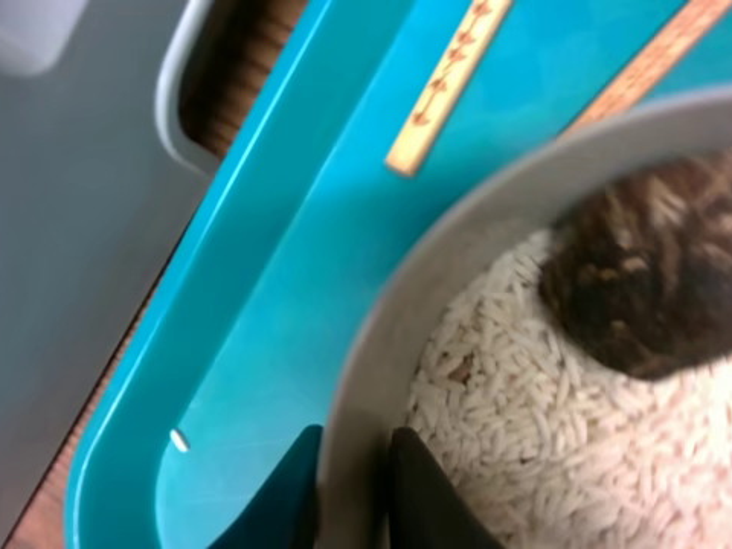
| the surface at column 304, row 148 or the surface at column 635, row 235 in front | surface at column 635, row 235 |
| depth separation the surface at column 406, row 519 to the surface at column 3, row 325 (centimeters) | 2.8 |
| proximity winner the surface at column 365, row 49 vs the surface at column 84, row 163 | surface at column 84, row 163 |
| the surface at column 365, row 49 / the surface at column 406, row 519 distance (centimeters) | 9.5 |
| distance camera to the surface at column 720, row 150 (centimeters) | 7.3 |
| measured distance the surface at column 304, row 148 to the surface at column 720, row 150 (centimeters) | 7.9 |
